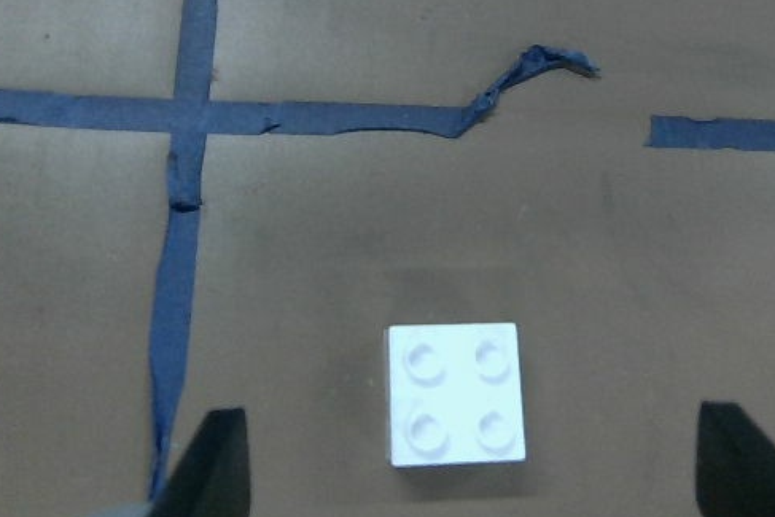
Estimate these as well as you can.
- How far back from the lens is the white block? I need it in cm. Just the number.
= 18
